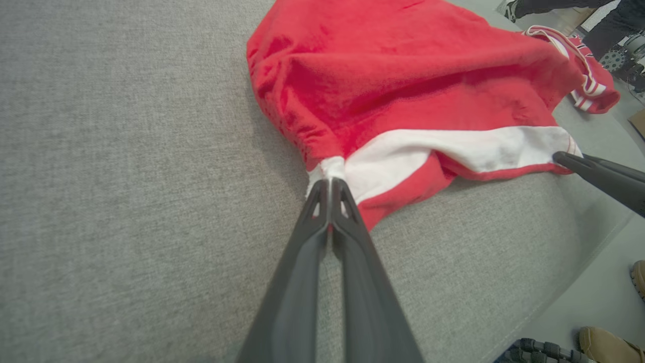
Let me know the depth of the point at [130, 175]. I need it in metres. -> Approximately 0.109m
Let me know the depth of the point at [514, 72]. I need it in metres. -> Approximately 0.186m
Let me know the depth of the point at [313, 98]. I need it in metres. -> Approximately 0.119m
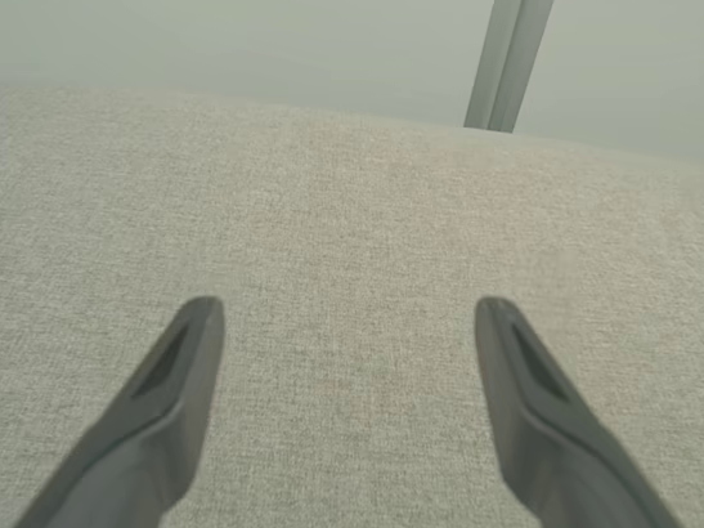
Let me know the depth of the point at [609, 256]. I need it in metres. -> Approximately 0.334m
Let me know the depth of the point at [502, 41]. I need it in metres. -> Approximately 0.777m
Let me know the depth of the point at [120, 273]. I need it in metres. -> Approximately 0.275m
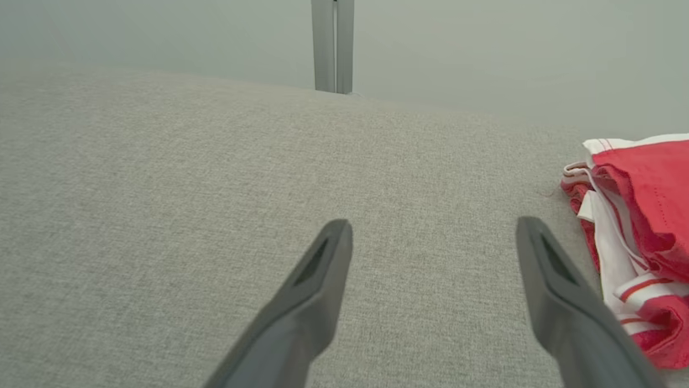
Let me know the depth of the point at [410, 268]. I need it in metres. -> Approximately 0.248m
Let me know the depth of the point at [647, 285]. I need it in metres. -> Approximately 0.193m
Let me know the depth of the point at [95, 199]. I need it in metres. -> Approximately 0.300m
